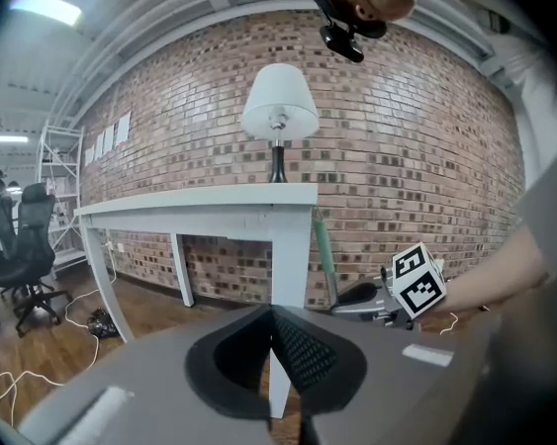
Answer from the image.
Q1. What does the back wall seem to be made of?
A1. The wall seems to be made of brick.

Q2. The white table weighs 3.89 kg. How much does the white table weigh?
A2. The white table weighs 3.89 kg.

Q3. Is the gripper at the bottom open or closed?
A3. It looks mostly closed.

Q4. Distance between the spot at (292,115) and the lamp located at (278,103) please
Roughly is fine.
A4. 8 centimetres.

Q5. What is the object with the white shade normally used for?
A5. It is a lamp, used to light up a room.

